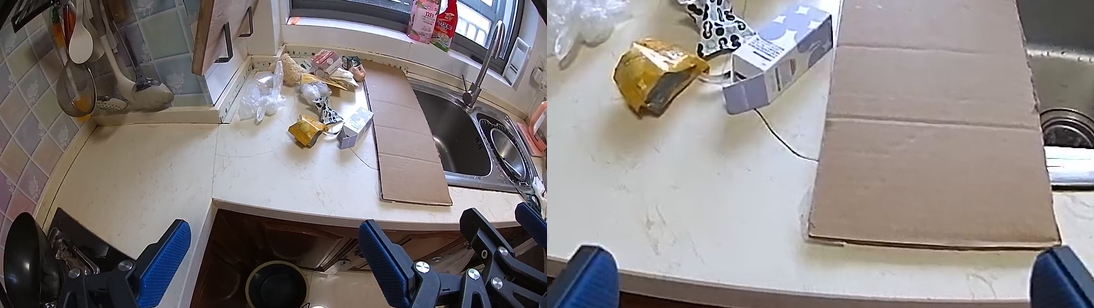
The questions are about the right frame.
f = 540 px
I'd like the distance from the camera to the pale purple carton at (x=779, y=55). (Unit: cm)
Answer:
approx. 40.2 centimetres
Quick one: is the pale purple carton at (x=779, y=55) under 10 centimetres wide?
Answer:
yep
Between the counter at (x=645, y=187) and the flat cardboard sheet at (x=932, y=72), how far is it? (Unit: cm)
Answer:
approx. 23.3 centimetres
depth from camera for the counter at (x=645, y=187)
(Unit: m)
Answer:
approx. 0.368 metres
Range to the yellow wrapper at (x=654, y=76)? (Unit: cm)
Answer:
approx. 39.0 centimetres
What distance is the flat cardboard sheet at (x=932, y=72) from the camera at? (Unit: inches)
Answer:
approx. 16.5 inches
